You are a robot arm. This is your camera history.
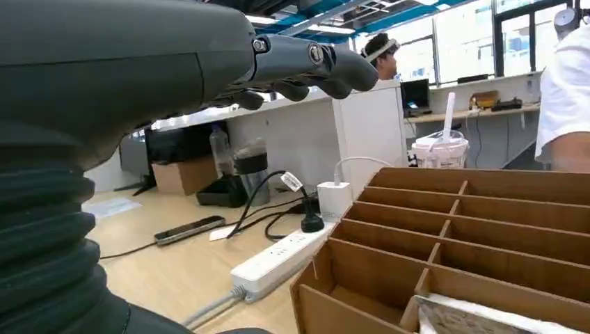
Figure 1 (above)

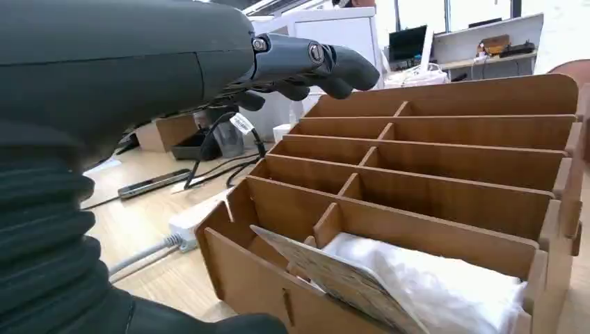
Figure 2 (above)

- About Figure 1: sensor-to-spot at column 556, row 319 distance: 180 millimetres.
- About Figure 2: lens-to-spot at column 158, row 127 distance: 1013 millimetres.
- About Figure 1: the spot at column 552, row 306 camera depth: 180 millimetres.
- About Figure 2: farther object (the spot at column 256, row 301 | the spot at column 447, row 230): The spot at column 256, row 301.
